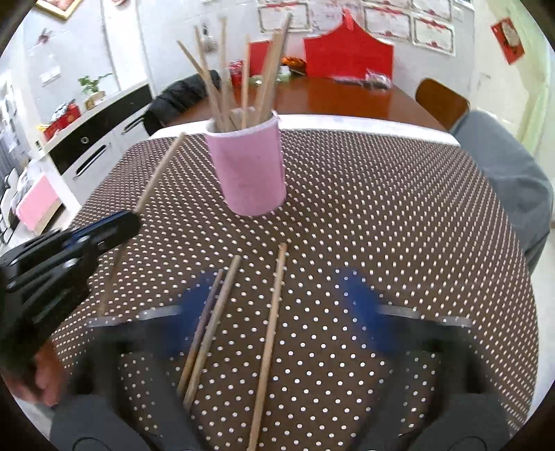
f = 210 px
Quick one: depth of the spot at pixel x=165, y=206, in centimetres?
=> 28.9 cm
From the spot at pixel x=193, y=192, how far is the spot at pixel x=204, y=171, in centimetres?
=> 5.2 cm
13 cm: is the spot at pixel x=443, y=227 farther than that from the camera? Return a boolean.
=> True
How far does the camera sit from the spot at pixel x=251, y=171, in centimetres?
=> 21.5 cm
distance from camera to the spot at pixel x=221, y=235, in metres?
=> 0.242 m
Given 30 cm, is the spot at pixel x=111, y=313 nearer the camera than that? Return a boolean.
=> True
